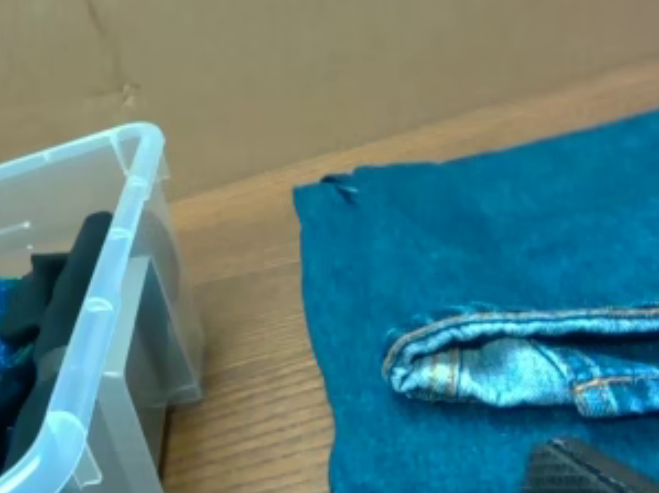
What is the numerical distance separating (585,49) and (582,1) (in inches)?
1.57

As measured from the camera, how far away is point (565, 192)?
405 millimetres

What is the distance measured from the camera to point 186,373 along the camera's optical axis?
390 millimetres

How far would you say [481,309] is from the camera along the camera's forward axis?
299mm

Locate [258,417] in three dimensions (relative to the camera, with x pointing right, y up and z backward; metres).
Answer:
(-0.038, -0.088, -0.373)

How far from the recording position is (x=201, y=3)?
1.850ft

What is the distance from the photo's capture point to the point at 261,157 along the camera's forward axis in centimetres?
63.4

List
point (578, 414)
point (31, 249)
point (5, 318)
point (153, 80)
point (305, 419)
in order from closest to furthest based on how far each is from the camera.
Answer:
point (578, 414)
point (5, 318)
point (305, 419)
point (31, 249)
point (153, 80)

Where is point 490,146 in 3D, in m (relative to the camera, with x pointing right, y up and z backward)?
(0.118, 0.077, -0.571)

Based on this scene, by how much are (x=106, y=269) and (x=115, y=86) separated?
37.8cm

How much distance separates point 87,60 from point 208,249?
198mm

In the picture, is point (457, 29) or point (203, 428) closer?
point (203, 428)

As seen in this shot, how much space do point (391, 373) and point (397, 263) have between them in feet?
0.208

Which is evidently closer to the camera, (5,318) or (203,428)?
(5,318)

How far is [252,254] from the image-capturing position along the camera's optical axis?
1.687 ft

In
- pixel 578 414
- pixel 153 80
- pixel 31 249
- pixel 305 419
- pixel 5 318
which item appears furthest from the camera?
pixel 153 80

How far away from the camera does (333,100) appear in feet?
2.024

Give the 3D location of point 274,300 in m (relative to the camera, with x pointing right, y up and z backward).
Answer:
(-0.037, -0.034, -0.459)

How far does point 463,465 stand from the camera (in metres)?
0.275

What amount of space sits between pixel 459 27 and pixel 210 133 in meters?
0.222

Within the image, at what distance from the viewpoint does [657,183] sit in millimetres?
384

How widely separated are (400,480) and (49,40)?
0.462 meters
